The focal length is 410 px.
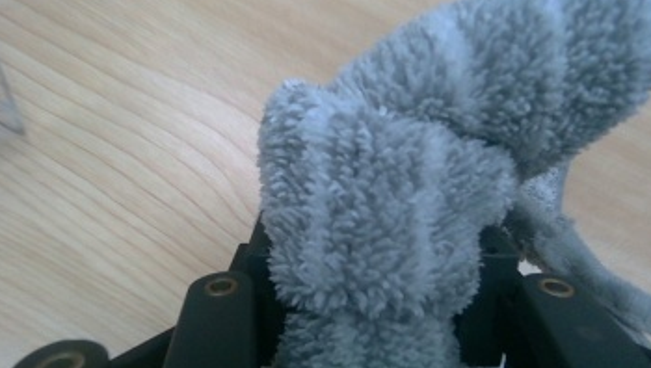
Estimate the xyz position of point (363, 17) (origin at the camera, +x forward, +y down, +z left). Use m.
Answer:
(0.192, -0.078, -0.018)

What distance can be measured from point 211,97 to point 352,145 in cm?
12.5

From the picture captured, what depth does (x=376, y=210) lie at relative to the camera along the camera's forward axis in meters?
0.071

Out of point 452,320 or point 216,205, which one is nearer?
point 452,320

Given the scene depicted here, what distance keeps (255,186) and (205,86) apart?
0.054 metres

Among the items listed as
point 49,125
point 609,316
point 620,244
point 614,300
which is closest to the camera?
point 609,316

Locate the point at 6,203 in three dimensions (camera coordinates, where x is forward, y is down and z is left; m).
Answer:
(0.166, 0.008, 0.132)

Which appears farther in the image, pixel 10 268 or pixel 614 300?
pixel 10 268

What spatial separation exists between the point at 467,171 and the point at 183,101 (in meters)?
0.143

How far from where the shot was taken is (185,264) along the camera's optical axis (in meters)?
0.155

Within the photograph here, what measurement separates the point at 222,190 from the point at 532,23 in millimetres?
127

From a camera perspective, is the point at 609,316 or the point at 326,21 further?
the point at 326,21

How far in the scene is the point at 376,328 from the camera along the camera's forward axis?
0.232ft

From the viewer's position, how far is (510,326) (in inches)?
2.81

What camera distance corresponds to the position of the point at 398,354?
0.229 feet

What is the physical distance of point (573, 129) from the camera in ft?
0.240

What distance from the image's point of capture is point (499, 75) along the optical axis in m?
0.071

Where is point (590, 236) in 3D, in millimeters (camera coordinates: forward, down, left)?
(154, 20, -102)

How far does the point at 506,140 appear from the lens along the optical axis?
75 millimetres

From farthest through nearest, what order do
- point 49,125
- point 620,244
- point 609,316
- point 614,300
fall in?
point 49,125 > point 620,244 > point 614,300 > point 609,316

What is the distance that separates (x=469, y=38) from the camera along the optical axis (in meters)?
0.073

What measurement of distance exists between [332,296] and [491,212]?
35mm
